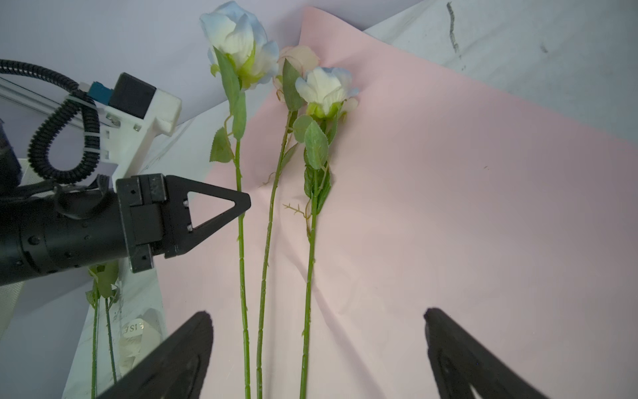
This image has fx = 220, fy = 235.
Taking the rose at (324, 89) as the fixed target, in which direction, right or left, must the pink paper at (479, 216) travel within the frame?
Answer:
left
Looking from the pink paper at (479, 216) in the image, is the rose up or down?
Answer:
up
